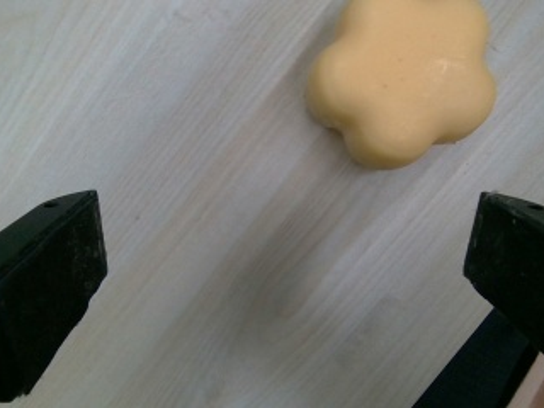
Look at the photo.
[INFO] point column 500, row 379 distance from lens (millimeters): 164
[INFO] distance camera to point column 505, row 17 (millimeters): 157
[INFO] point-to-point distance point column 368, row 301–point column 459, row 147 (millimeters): 76
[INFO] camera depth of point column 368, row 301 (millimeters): 160
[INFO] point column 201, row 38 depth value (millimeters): 153
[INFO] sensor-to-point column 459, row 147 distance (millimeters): 158
